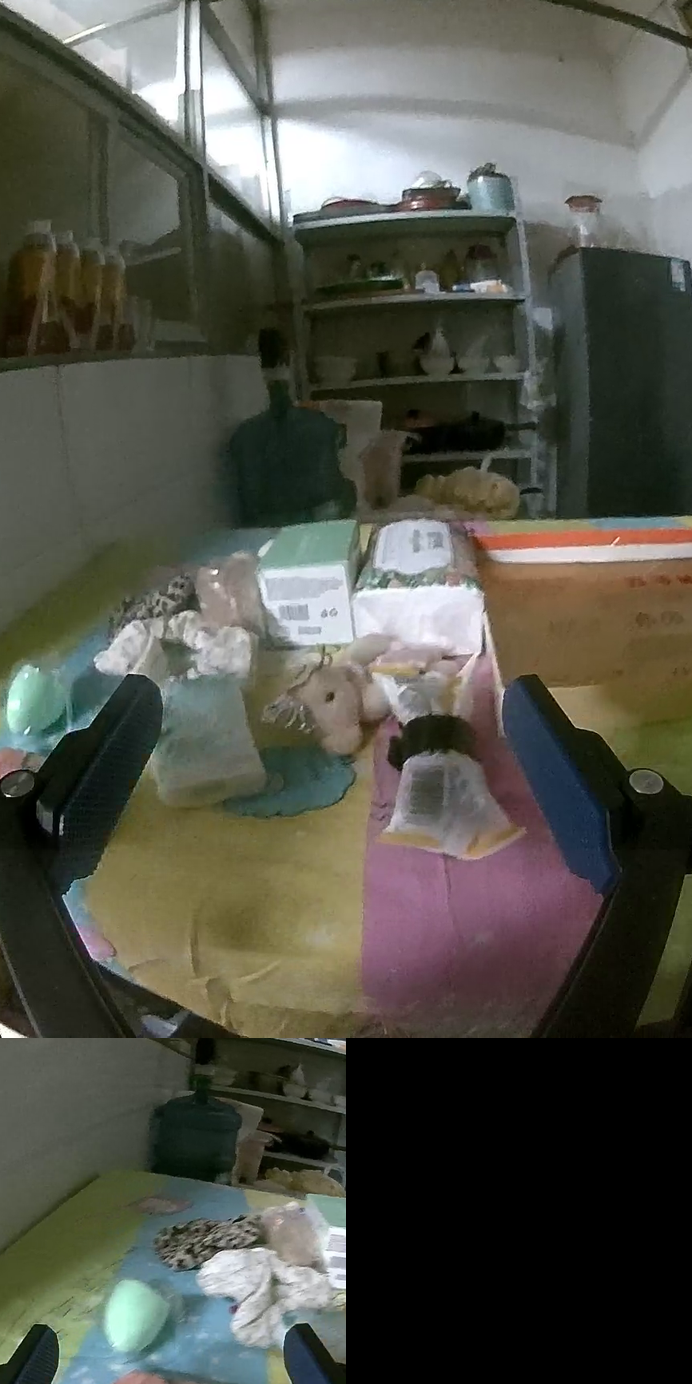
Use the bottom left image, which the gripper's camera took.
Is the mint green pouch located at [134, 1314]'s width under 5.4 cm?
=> Yes
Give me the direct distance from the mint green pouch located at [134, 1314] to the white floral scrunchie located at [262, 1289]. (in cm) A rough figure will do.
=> 9
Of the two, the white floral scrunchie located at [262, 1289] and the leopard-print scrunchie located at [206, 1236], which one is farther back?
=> leopard-print scrunchie
